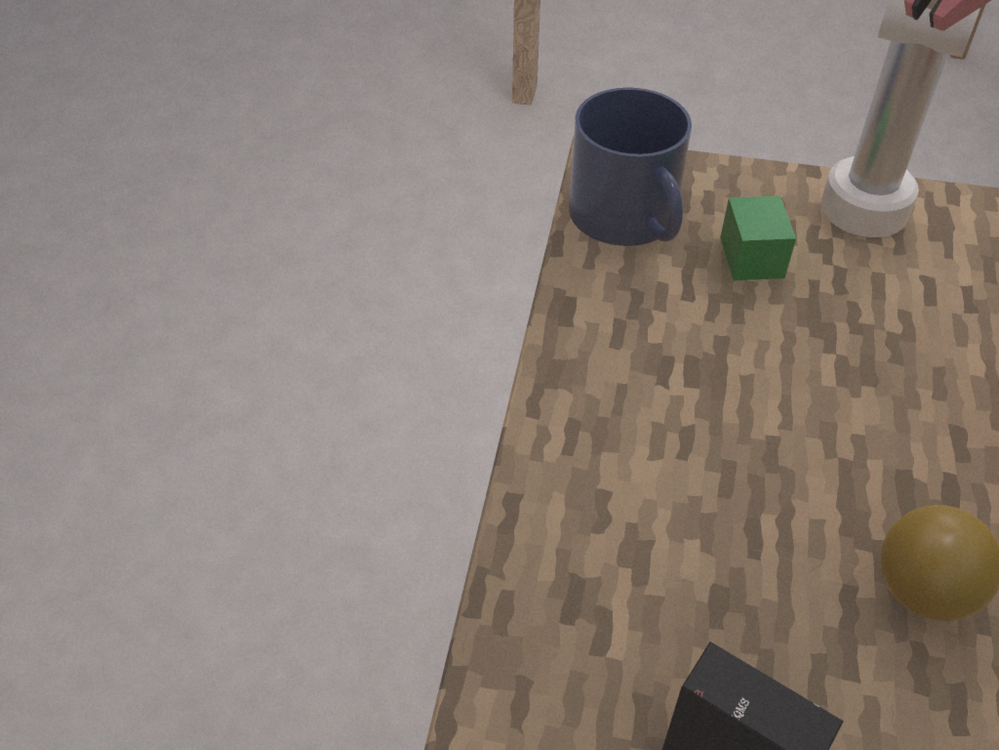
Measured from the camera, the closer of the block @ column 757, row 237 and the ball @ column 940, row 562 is the ball.
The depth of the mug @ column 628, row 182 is 0.81 m.
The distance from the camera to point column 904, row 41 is 0.75 m.
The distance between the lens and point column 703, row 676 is 0.52 m.
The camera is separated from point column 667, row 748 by 0.57 m.
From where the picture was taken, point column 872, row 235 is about 0.86 m away.
